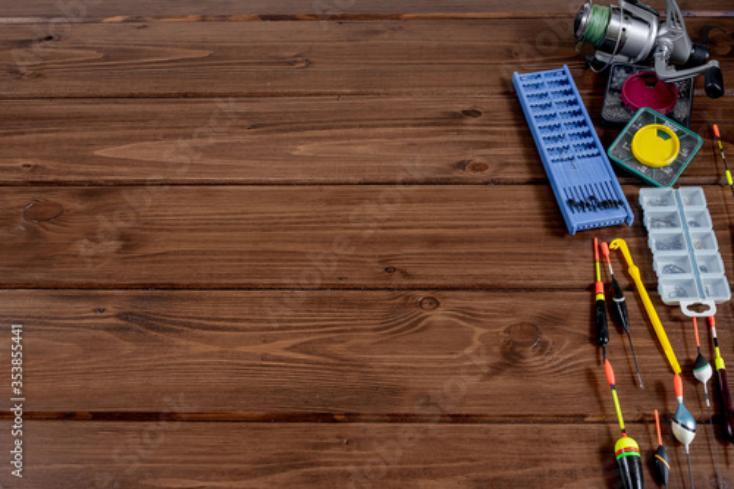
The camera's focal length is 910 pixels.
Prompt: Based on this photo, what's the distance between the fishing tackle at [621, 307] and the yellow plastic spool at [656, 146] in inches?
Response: About 6.9 in

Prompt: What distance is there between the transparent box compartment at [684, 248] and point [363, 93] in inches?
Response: About 14.1 in

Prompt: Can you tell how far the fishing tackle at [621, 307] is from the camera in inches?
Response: About 32.0 in

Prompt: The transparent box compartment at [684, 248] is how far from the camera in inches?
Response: About 32.9 in

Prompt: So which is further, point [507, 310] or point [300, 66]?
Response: Point [300, 66]

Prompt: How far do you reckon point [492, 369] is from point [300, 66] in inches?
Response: About 15.5 in

